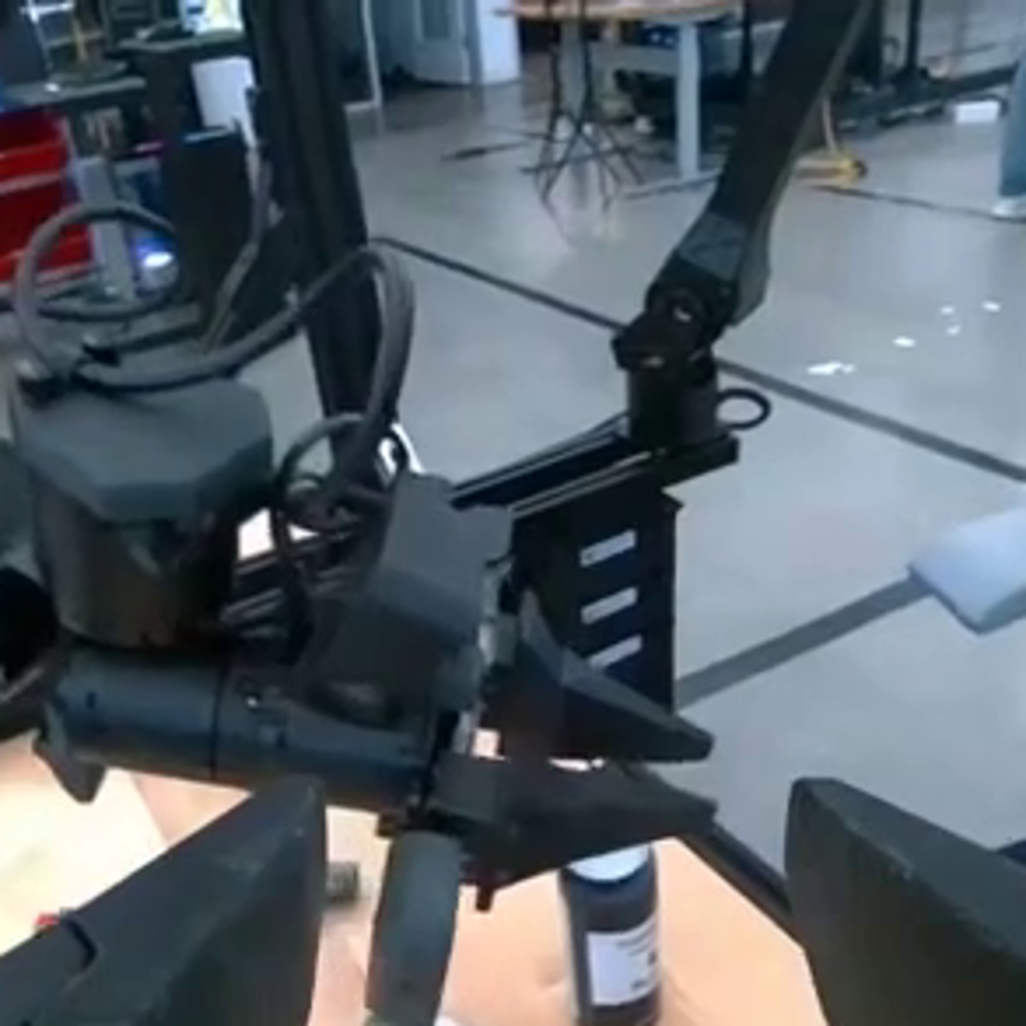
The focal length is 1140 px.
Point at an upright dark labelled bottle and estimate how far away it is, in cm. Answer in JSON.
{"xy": [611, 947], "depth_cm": 38.9}
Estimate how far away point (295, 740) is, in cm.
33.8
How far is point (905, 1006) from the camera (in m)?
0.084
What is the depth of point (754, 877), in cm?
48.0
